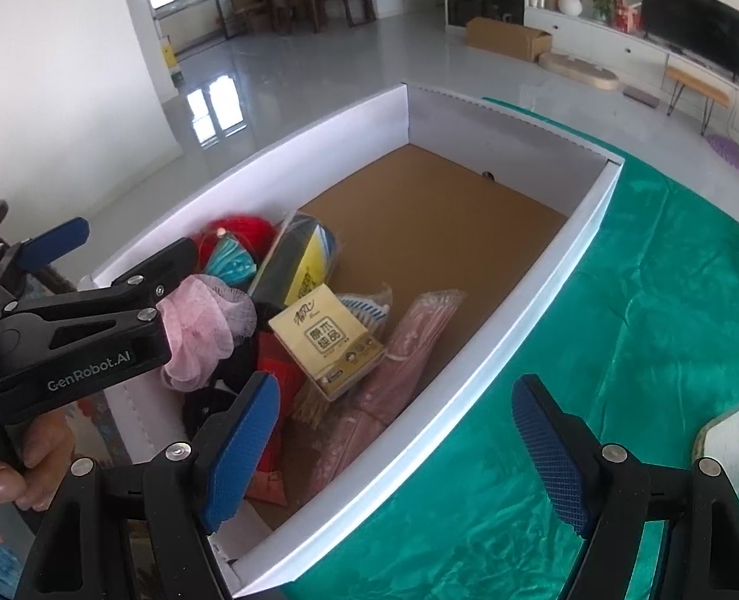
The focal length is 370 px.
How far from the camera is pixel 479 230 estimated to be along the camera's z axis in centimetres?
37.7

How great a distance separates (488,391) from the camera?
0.28 meters

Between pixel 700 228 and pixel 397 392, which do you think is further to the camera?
pixel 700 228

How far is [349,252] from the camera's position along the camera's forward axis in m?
0.38

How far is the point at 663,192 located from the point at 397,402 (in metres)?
0.50

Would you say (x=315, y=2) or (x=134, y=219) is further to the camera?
(x=315, y=2)

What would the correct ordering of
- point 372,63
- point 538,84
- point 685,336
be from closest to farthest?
point 685,336, point 538,84, point 372,63

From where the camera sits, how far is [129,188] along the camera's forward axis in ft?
5.08

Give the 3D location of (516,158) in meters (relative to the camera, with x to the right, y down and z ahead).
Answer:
(0.174, -0.168, 0.388)

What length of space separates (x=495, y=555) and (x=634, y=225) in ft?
1.32

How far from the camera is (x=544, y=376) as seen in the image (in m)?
0.28

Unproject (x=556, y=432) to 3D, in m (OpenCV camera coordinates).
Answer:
(0.045, 0.033, 0.077)

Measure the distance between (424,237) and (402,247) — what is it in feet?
0.09

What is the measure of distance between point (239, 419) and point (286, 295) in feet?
0.61

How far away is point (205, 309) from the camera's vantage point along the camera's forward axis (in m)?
0.23

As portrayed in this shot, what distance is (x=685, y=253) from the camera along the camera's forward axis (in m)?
0.33

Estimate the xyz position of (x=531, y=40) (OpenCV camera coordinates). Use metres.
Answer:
(1.127, -1.839, 1.928)

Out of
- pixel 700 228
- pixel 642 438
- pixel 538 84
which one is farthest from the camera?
pixel 538 84

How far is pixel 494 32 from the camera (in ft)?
6.90

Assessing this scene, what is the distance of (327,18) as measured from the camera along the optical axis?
3.18 meters

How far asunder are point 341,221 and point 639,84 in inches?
107.42

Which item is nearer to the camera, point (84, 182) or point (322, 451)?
point (322, 451)

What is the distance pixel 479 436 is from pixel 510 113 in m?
0.35
